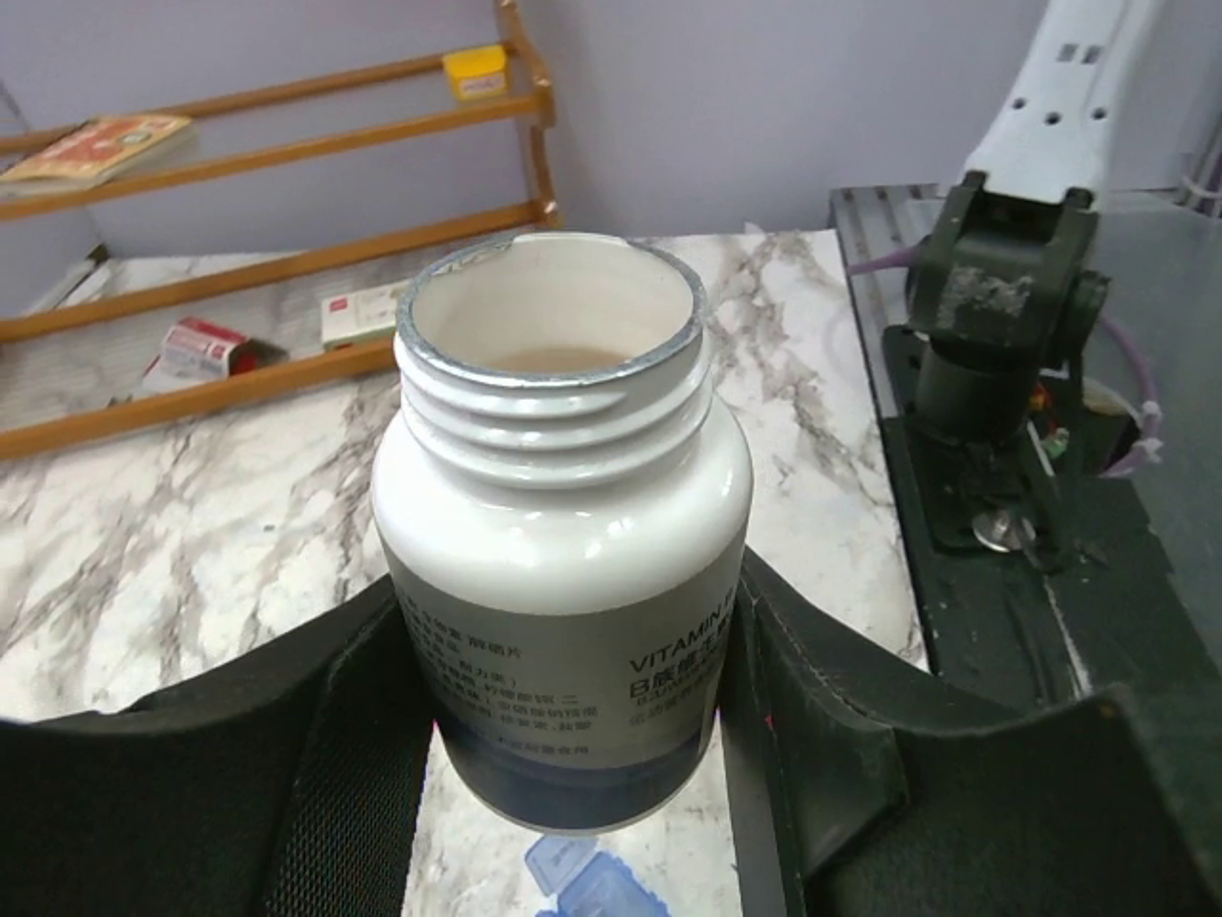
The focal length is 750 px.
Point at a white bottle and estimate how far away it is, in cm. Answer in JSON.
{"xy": [562, 467], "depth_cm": 7.9}
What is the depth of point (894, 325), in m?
0.529
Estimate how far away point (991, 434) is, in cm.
42.5
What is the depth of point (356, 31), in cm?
61.1
